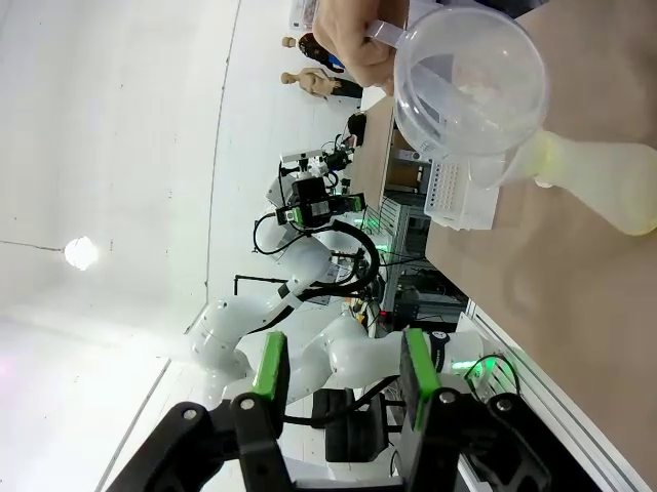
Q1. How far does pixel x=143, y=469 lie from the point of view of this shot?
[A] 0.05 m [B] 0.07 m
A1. [B] 0.07 m

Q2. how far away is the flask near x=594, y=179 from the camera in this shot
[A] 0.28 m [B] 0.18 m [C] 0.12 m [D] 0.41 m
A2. [A] 0.28 m

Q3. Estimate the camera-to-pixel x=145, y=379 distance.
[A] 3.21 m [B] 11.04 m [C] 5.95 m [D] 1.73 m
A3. [A] 3.21 m

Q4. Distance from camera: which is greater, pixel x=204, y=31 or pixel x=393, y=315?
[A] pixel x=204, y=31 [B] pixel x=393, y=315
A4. [A] pixel x=204, y=31

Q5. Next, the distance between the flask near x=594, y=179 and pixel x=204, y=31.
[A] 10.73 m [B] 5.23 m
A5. [B] 5.23 m

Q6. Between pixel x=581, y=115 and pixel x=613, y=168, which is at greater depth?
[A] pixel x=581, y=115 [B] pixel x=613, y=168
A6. [A] pixel x=581, y=115

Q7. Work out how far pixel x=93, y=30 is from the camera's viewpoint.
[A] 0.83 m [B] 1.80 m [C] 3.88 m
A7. [C] 3.88 m

